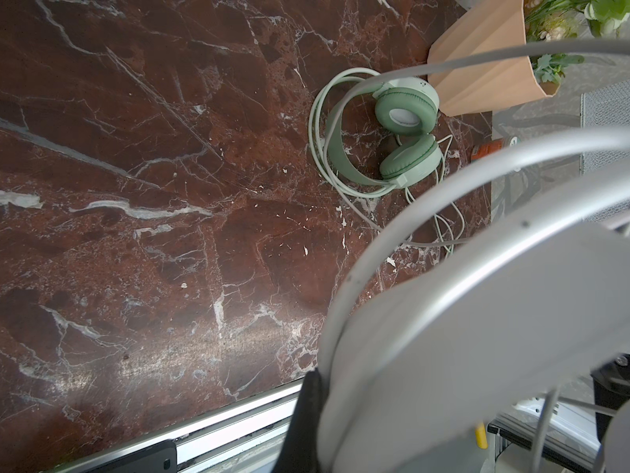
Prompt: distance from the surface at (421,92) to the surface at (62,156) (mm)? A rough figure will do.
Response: About 441mm

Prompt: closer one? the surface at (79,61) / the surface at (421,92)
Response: The surface at (79,61)

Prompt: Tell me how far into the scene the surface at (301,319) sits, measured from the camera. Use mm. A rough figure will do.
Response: About 401mm

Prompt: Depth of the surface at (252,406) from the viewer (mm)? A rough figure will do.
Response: About 364mm

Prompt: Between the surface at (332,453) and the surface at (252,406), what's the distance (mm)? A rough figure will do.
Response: About 354mm

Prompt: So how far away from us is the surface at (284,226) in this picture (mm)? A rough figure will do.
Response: About 384mm

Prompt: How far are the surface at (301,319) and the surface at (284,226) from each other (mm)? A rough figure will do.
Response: About 132mm

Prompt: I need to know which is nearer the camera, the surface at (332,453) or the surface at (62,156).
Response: The surface at (332,453)

